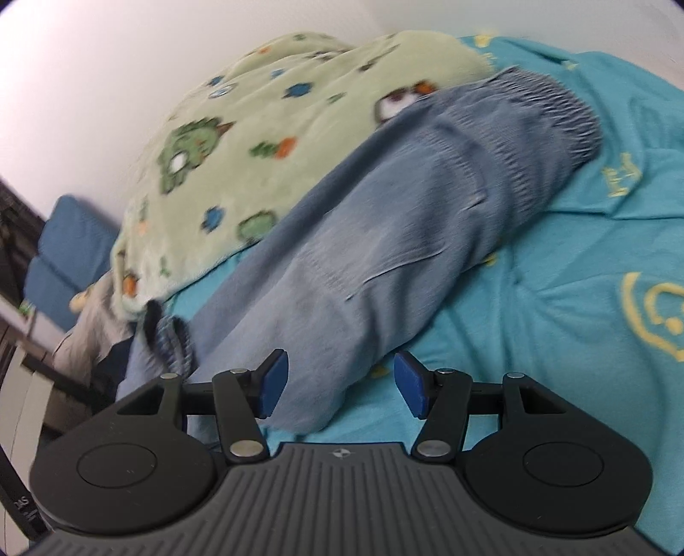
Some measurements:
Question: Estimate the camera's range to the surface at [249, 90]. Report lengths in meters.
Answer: around 0.553 meters

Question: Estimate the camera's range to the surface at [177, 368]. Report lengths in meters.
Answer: around 0.324 meters

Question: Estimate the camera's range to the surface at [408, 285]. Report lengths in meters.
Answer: around 0.208 meters

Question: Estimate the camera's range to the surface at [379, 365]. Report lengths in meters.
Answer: around 0.234 meters

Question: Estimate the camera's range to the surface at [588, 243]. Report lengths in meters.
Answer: around 0.166 meters

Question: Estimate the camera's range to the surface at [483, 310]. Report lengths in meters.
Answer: around 0.195 meters

